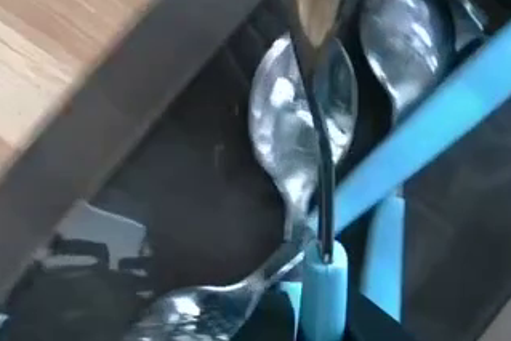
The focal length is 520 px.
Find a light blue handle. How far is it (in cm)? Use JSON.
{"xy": [492, 74], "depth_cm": 14.9}
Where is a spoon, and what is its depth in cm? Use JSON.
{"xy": [281, 130], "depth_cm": 15.0}
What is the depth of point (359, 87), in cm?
15.6
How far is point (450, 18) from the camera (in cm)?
15.8
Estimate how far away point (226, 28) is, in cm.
15.3
